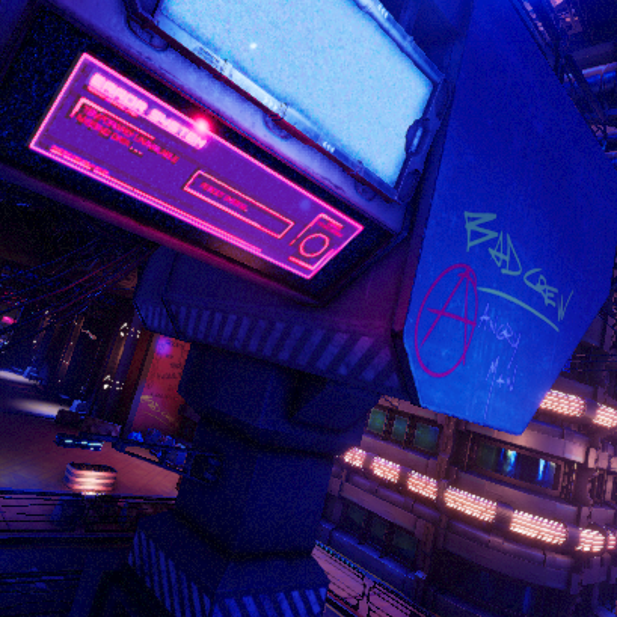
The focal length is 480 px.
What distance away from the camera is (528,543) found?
20.7m

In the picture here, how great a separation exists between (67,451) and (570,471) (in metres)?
23.8

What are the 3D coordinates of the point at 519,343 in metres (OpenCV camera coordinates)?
(3.32, 0.51, 8.39)

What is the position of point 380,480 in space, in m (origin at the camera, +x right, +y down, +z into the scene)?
(3.16, 7.90, 24.01)

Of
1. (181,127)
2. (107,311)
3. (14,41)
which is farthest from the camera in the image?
(107,311)

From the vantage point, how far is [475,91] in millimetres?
6808

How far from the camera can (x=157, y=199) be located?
470cm

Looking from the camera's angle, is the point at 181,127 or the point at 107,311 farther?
the point at 107,311

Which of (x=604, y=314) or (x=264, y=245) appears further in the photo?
(x=604, y=314)

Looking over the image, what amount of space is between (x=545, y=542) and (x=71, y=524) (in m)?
17.4

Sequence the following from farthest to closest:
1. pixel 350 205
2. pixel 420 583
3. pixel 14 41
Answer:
1. pixel 420 583
2. pixel 350 205
3. pixel 14 41

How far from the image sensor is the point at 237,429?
909cm

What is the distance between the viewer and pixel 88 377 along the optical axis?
37.7 m

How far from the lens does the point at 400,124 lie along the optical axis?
18.0 ft

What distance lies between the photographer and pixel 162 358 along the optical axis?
33.5 m

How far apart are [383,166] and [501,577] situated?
797 inches

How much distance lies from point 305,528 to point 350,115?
7999 mm

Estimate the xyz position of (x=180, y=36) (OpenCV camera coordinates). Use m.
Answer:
(-0.99, -2.10, 3.45)

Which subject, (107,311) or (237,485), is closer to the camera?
(237,485)

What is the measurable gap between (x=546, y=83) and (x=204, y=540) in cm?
1002

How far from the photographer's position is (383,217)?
6023 millimetres

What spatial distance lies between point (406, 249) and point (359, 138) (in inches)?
68.5

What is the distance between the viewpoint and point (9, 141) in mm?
3715
